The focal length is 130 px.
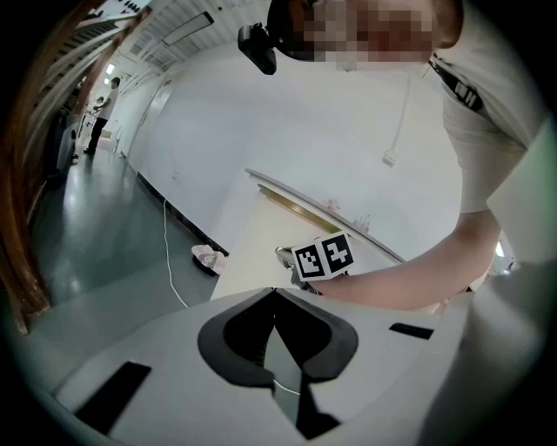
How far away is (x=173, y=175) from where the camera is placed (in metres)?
1.17

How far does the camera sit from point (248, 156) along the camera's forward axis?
0.97 m

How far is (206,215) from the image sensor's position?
3.582 ft

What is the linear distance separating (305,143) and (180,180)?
1.26 m

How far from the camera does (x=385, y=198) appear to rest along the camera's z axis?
77.0 centimetres

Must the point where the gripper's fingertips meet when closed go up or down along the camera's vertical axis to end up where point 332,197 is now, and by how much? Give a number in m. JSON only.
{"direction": "up", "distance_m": 0.230}

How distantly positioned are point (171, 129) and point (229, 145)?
1.11 m

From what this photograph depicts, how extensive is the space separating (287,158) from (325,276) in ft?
2.96

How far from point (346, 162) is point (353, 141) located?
17.7 centimetres

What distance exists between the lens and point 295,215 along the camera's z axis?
42.1cm

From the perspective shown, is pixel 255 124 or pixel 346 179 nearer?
pixel 346 179

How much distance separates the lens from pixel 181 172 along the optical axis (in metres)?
1.14

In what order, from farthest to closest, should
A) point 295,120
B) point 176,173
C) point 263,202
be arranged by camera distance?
1. point 176,173
2. point 295,120
3. point 263,202

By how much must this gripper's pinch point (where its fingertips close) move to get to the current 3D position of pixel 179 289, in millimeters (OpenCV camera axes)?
(-607, 341, 514)

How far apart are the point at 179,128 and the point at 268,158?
4.237 feet

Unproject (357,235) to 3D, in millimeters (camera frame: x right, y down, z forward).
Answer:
(209, 34, 331)

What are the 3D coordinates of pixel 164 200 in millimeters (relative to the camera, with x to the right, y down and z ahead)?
(-1336, -258, 1215)

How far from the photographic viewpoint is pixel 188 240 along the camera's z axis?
102.4 cm

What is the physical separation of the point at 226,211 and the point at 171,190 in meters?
0.83

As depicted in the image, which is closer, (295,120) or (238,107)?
(295,120)

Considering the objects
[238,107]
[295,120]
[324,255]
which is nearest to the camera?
[324,255]

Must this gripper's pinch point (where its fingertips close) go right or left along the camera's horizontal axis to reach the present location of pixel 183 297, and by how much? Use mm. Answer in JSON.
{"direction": "left", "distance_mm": 565}

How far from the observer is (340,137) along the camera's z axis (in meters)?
0.80

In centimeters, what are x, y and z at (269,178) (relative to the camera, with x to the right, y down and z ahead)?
(-2.9, -11.6, 32.7)

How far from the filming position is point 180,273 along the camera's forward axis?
72.4 centimetres

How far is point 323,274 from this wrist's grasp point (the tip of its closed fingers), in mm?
107

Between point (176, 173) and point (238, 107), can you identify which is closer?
point (238, 107)
